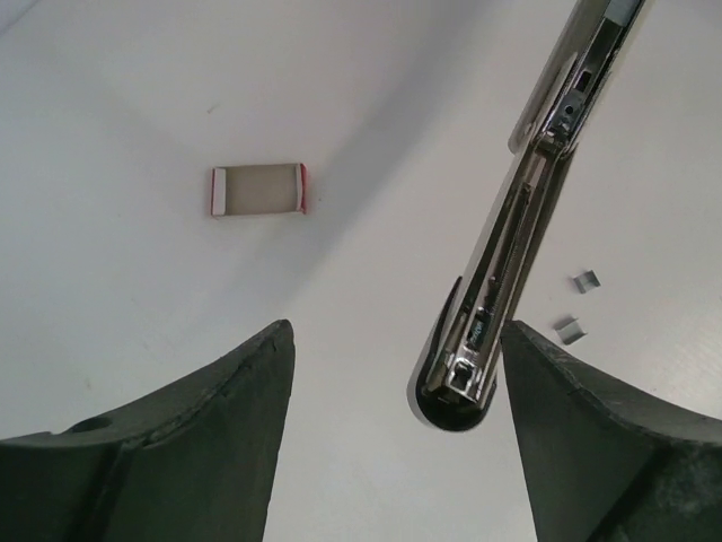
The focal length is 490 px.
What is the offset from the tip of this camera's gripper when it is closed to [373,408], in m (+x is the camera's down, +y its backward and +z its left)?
(0.076, -0.187, 0.002)

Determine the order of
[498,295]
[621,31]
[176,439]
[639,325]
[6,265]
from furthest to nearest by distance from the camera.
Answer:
1. [6,265]
2. [639,325]
3. [621,31]
4. [498,295]
5. [176,439]

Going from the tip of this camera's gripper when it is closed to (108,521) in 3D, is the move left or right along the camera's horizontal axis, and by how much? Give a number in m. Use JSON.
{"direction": "left", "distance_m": 0.042}

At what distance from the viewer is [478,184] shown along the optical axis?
1.184 feet

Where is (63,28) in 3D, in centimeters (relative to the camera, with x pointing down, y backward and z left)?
(-19.5, -41.4, 23.8)

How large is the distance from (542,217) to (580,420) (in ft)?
0.46

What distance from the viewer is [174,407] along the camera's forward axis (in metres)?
0.09

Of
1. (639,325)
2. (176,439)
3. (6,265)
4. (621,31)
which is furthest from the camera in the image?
(6,265)

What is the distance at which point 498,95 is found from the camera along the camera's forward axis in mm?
374

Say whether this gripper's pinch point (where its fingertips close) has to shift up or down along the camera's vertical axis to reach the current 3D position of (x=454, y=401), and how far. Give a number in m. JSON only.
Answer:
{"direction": "down", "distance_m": 0.028}

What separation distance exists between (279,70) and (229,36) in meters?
0.05

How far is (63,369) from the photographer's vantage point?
14.14 inches

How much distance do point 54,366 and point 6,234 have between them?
0.353 ft

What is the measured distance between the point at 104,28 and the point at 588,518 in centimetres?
47.6

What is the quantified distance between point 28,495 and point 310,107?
36.4 centimetres

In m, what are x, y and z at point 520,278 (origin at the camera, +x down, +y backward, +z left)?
(0.003, -0.194, -0.065)

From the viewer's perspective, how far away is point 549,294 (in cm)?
34.1

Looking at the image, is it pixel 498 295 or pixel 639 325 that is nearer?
pixel 498 295

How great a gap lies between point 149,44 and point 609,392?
1.427ft

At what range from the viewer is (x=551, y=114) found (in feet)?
0.71

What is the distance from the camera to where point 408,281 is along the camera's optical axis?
35.1cm

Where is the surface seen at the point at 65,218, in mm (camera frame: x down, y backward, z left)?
(-39, -381, 218)

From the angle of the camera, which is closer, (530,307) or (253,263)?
(530,307)

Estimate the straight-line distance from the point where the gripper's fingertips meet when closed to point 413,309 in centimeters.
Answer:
20.0

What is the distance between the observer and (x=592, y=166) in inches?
14.03

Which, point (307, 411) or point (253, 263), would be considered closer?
point (307, 411)

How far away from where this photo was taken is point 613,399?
0.267ft
